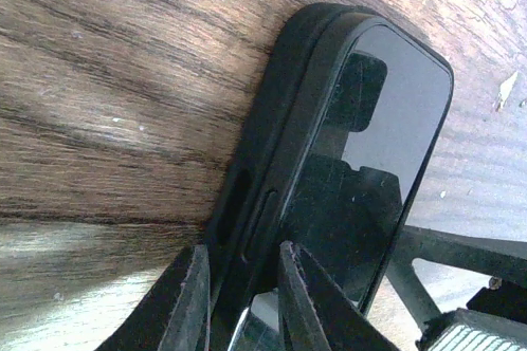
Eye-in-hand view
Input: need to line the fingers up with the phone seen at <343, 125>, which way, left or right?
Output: right
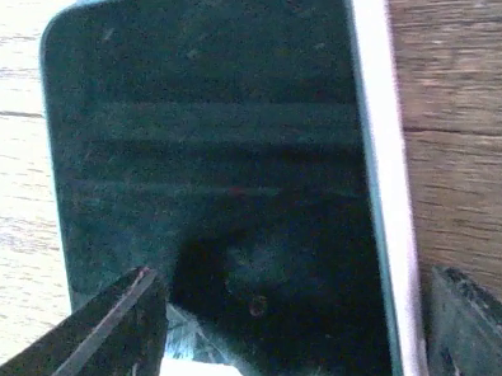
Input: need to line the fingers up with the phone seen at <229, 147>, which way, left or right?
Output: left
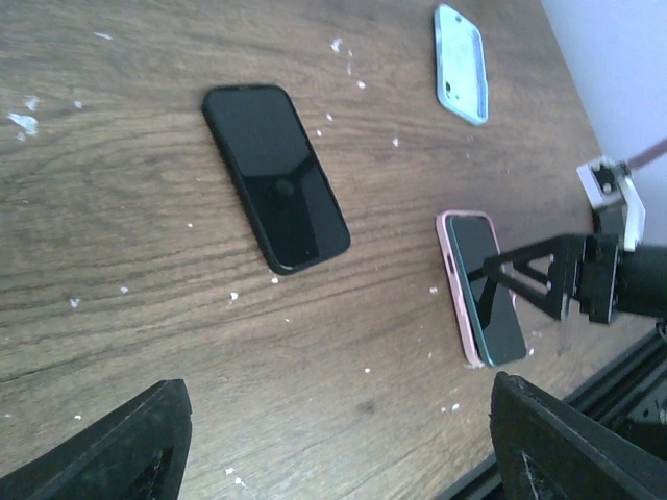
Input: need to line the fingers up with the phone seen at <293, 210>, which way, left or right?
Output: left
